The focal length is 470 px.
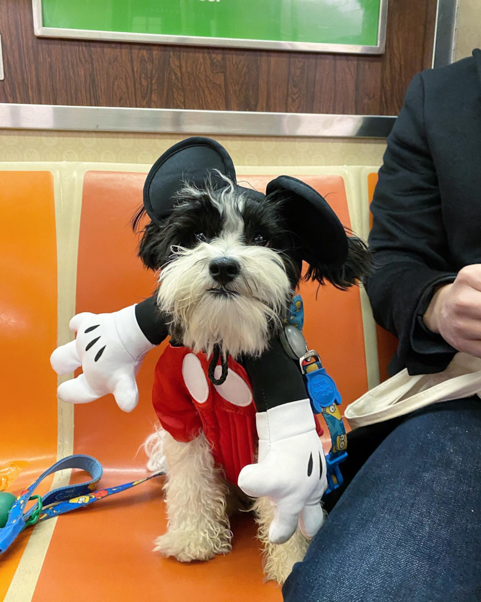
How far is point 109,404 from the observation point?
3.48ft

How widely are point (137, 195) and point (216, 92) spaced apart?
39cm

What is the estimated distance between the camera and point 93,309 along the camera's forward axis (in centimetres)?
106

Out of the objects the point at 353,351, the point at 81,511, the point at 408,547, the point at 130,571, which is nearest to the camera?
the point at 408,547

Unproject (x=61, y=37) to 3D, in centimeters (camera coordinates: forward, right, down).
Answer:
(114, -43, -64)

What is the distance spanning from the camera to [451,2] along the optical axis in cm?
129

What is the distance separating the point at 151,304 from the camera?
2.33 feet

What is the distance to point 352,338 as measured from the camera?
1.13m

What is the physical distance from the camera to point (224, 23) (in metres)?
1.20

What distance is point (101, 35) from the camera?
3.78ft

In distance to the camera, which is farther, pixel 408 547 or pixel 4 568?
pixel 4 568

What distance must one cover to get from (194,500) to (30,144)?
3.10ft

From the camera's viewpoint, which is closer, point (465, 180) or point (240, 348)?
point (240, 348)

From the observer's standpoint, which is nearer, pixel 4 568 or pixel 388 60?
pixel 4 568

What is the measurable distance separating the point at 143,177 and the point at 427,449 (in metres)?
0.81

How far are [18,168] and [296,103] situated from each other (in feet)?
2.40

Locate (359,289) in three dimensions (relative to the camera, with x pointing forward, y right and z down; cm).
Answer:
(115, 29, -3)

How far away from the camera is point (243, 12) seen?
3.94 ft

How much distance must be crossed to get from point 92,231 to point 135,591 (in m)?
0.72

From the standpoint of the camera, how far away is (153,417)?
42.2 inches

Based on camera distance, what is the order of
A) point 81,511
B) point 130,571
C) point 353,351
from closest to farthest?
1. point 130,571
2. point 81,511
3. point 353,351

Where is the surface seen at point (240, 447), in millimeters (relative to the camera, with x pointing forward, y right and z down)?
(729, 0, 227)

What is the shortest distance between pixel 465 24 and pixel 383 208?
0.74 meters
